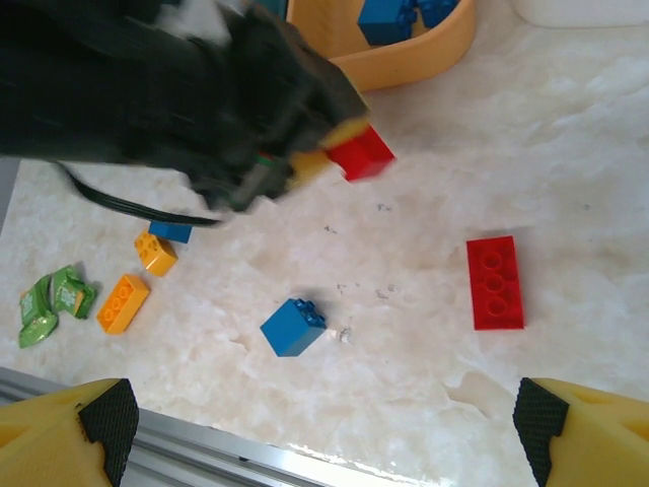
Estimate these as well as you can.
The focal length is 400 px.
Is there more horizontal room between the flat red lego located at x=494, y=282 and the right edge of the photo than between it and the left edge?
A. no B. yes
A

In a top-bottom mirrored copy of this photo, which side shows the flat red lego located at x=494, y=282, left or right?
A. left B. right
B

For the quickest grab of the metal rail located at x=203, y=446, should the gripper parked at the left or right edge of the picture be used?
A. right B. left
B

